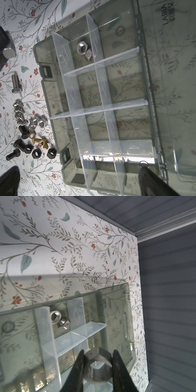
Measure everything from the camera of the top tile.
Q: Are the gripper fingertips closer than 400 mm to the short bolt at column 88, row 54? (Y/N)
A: Y
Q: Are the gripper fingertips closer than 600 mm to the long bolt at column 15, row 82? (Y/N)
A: Y
